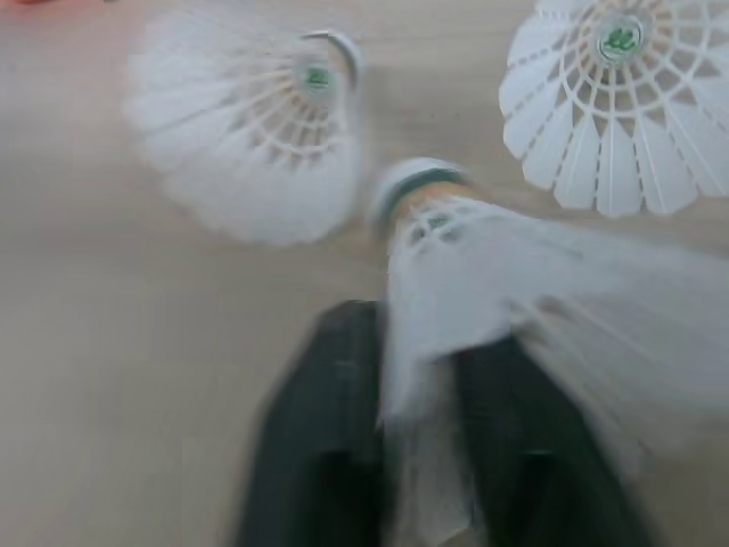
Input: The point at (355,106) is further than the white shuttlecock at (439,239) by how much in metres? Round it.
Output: 0.07 metres
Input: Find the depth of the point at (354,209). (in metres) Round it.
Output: 0.13 metres
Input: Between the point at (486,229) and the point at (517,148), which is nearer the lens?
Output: The point at (486,229)
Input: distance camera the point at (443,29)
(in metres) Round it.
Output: 0.19 metres
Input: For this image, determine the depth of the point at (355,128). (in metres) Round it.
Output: 0.16 metres
